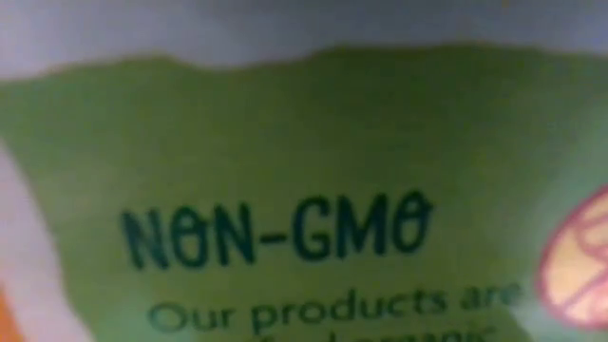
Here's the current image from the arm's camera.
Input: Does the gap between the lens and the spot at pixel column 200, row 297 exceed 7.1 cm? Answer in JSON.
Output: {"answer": false}
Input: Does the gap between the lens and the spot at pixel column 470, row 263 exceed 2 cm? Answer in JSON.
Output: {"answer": true}
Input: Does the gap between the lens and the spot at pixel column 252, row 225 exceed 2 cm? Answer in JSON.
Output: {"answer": true}
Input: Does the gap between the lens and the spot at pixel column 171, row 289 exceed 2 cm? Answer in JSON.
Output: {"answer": true}
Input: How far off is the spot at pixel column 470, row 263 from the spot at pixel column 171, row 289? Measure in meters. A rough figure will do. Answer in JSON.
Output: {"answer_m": 0.05}
